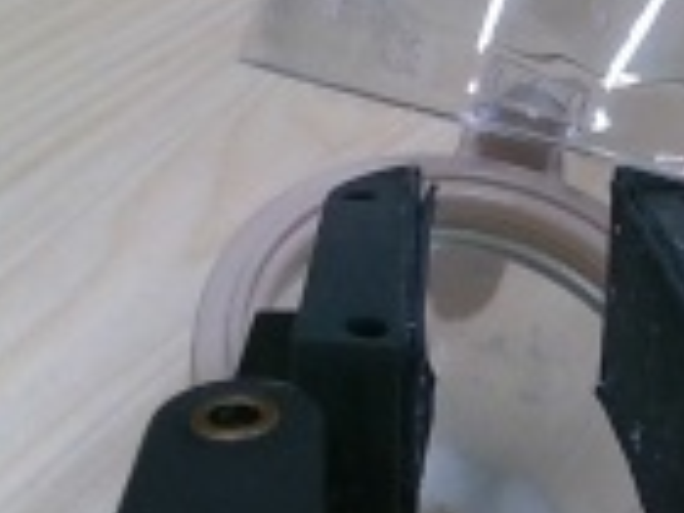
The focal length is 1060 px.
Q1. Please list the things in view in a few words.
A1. Gripper jaws, round container, transparent lid, wood-grain surface

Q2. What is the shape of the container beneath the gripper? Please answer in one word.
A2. Round

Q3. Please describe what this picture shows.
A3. The picture shows a close view of two dark gripper jaws positioned over a round container with a transparent lid standing open, on a pale wood-grain surface.

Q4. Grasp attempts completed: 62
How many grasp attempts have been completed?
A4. A total of 62 grasp attempts have been completed.

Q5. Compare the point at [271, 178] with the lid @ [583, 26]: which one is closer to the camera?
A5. the lid @ [583, 26]

